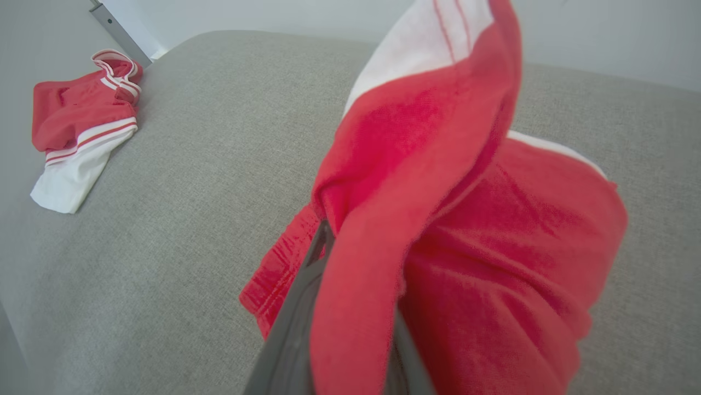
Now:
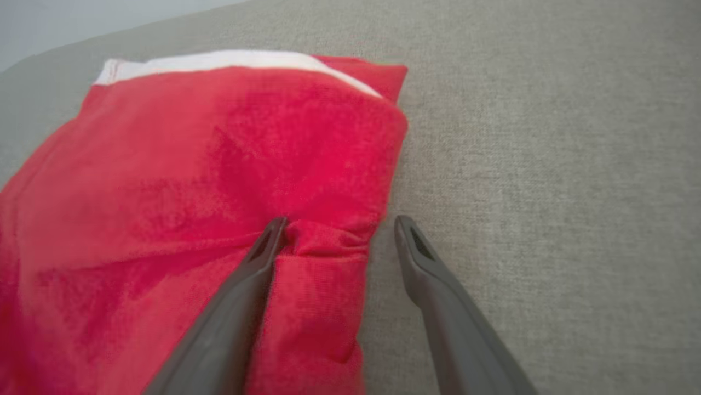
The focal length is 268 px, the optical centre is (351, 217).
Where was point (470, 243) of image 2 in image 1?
[618, 371]
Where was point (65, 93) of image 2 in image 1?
[268, 81]
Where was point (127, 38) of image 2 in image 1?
[325, 48]
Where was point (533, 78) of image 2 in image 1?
out of view
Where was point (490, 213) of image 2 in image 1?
[642, 353]
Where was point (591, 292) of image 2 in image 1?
out of view
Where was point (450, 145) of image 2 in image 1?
[622, 277]
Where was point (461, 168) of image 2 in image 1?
[627, 302]
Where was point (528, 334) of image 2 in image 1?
out of view
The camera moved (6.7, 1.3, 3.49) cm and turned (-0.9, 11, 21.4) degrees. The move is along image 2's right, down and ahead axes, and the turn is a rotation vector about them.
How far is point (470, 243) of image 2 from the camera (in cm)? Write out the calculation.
Same point in image 1: (618, 371)
Lens distortion: too large to triangulate
Estimated depth ≈ 10.1 cm
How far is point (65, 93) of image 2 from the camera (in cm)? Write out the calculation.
Same point in image 1: (268, 81)
Lens distortion: too large to triangulate
Estimated depth ≈ 23.2 cm
